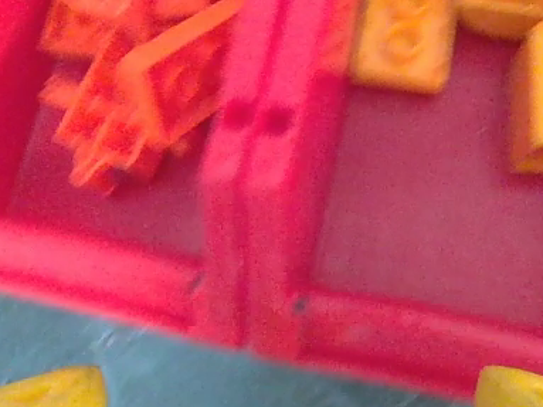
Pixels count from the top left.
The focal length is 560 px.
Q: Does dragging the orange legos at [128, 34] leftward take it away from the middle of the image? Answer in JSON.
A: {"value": "yes"}
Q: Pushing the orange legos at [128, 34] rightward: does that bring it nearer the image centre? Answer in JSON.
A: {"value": "yes"}
